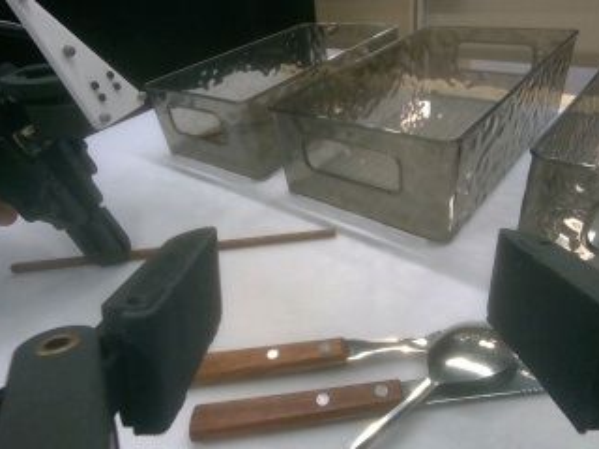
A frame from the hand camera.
The estimated distance from the surface at x=358, y=223 to the surface at x=262, y=43 is 327 millimeters.
Depth-wise, of the surface at x=262, y=43 and the surface at x=358, y=223, the nearer is the surface at x=358, y=223.
Looking through the camera, the surface at x=229, y=345 is about 234 millimeters away.
A string stretched from the surface at x=229, y=345 to the surface at x=482, y=322 would measure 140 millimeters.
